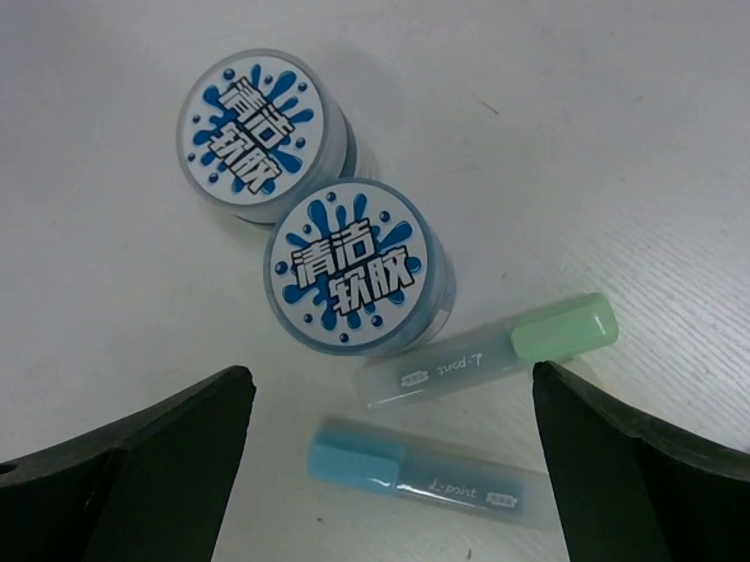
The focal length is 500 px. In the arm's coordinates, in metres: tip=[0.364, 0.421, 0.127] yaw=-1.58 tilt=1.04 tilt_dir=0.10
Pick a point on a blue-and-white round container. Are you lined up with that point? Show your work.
Blue-and-white round container: at (360, 276)
Spot straight below the gripper: (434, 377)
Offset right in the picture ≈ -0.016 m
Offset up in the picture ≈ 0.035 m
Picture right, in the arm's axes = (cos(yaw), sin(yaw)) = (cos(-1.58), sin(-1.58)) = (-0.009, -1.000)
Picture up, in the arm's axes = (-sin(yaw), cos(yaw)) = (1.000, -0.009)
Move = offset right · picture right + offset up · picture up = -0.016 · (-0.009, -1.000) + 0.035 · (1.000, -0.009) = (0.035, 0.016) m
Target = tip + move = (0.364, 0.421) + (0.035, 0.016) = (0.399, 0.437) m
Length of the move = √(0.035² + 0.016²) = 0.038 m
Lined up (within 0.02 m)? 0.038 ≥ 0.02, so no
